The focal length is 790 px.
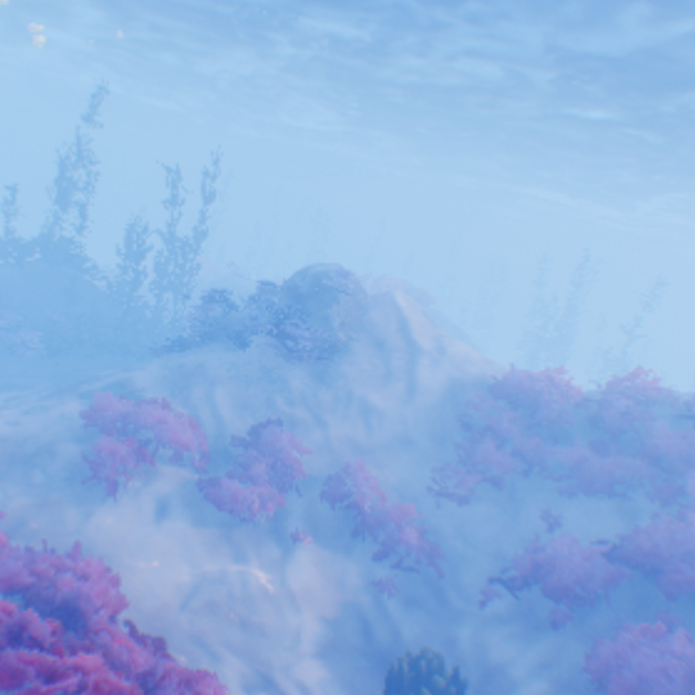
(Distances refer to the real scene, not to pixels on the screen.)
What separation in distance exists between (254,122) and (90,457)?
45.0m

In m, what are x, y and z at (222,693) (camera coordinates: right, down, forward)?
(-1.37, 3.63, 8.37)

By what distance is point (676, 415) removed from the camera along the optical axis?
1757cm

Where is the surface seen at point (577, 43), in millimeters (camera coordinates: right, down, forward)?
(6593, -9005, 24022)

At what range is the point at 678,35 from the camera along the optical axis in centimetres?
2174

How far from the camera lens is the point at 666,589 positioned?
42.1 feet

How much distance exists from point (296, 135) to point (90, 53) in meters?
17.7

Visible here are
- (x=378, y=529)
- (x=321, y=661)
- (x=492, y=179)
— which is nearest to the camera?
(x=321, y=661)

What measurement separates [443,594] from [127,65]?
1541 inches

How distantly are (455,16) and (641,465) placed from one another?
14.7 m

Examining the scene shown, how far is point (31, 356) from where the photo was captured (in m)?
23.8

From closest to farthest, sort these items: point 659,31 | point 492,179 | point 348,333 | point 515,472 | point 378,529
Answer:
1. point 378,529
2. point 515,472
3. point 348,333
4. point 659,31
5. point 492,179

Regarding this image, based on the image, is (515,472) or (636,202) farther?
(636,202)

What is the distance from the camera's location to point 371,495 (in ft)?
51.5

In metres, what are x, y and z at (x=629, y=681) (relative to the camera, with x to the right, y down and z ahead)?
(3.69, 4.46, 11.32)

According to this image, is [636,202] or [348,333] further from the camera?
[636,202]

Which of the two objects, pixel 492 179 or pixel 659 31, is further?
pixel 492 179

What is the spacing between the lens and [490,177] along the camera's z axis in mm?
55876

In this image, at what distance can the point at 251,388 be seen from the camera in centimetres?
1779

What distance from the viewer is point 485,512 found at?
52.1 feet

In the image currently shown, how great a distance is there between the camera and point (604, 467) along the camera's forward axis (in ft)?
52.7

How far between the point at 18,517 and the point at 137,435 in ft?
11.2

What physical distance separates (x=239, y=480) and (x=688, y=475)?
814cm
